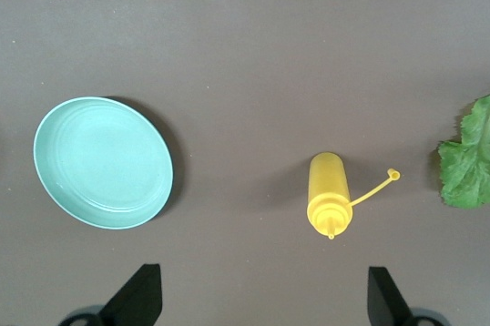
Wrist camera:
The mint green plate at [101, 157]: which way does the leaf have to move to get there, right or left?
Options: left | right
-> left
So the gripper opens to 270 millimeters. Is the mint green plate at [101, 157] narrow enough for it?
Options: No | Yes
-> Yes
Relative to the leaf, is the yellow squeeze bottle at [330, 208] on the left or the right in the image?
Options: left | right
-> left
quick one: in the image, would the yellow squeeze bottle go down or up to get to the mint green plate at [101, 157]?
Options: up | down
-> up
